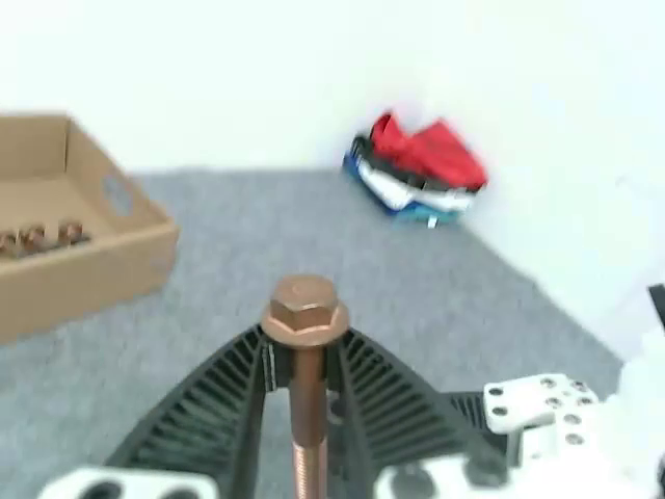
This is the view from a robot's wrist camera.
What's farther from the viewpoint: the surface at 417,473 or the bolt at 303,344? -> the bolt at 303,344
How far into the scene is the surface at 108,159, counting from the camera? [cm] -> 43.1 cm
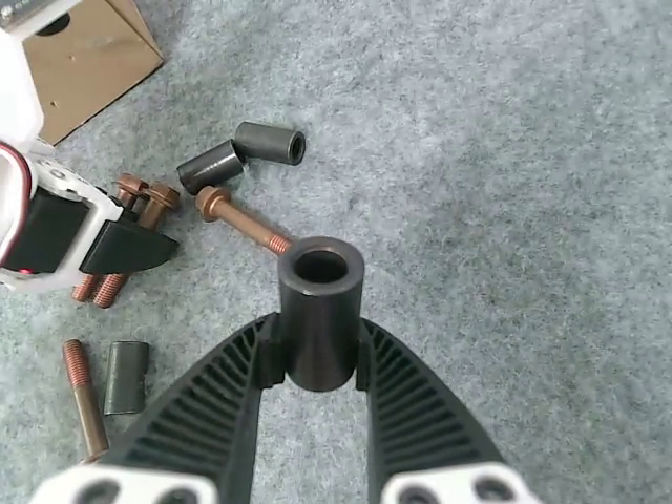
What's farther from the viewpoint: the surface at 348,300 or the surface at 107,152? -> the surface at 107,152
How far into the scene is the surface at 290,168, counting from the camera? [cm] -> 25.5 cm
